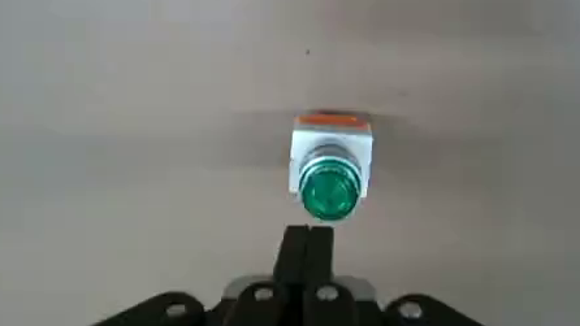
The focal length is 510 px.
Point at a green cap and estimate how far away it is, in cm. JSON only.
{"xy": [330, 186], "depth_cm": 20.2}
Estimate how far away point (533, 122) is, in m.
0.274
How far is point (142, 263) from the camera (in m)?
0.290
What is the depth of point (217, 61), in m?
0.264
